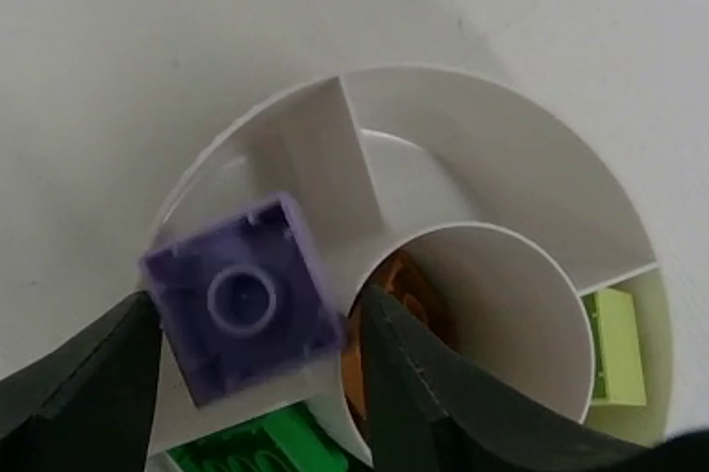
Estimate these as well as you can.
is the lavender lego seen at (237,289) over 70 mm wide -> No.
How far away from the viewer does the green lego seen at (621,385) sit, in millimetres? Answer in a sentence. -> The z-distance from the camera to the green lego seen at (621,385) is 197 mm.
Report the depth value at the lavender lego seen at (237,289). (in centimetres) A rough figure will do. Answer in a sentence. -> Looking through the camera, the lavender lego seen at (237,289) is about 14 cm away.
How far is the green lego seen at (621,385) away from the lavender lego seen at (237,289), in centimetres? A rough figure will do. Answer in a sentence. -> A string stretched from the green lego seen at (621,385) to the lavender lego seen at (237,289) would measure 12 cm.
